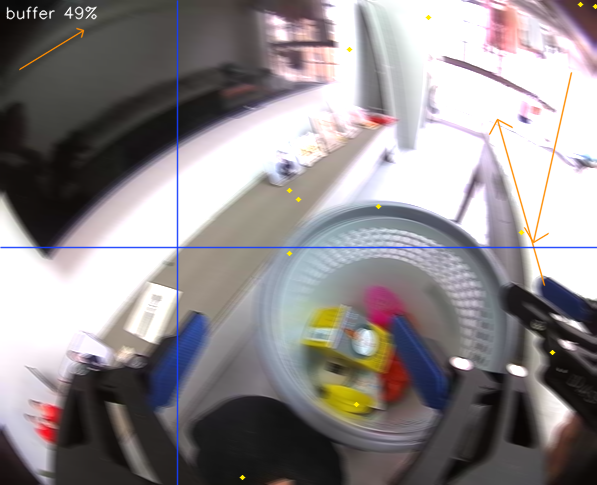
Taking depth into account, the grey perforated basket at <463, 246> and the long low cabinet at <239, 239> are 63 cm apart.
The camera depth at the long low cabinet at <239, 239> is 72 cm.
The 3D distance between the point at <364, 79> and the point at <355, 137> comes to 83 cm.
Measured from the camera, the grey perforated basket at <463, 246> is 23 cm away.
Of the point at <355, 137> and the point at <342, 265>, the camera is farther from the point at <355, 137>.
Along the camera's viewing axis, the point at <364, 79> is 149 cm out.
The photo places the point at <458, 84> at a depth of 219 cm.
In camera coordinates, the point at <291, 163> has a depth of 93 cm.
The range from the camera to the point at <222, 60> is 47 cm.
